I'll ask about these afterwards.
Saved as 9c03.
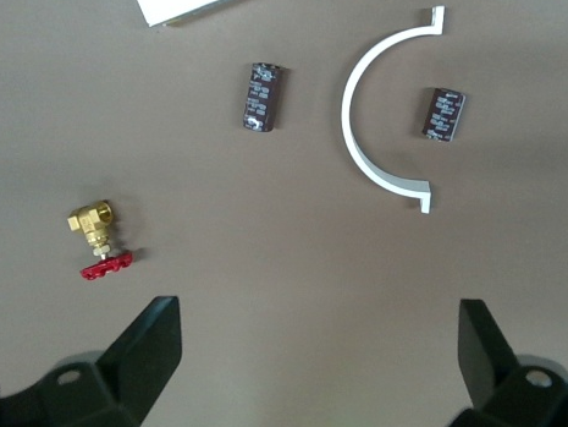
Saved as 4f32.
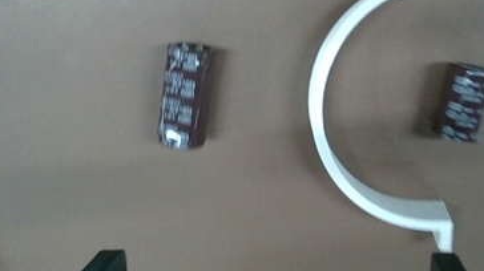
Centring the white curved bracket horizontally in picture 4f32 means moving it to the left.
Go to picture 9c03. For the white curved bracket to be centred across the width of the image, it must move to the left.
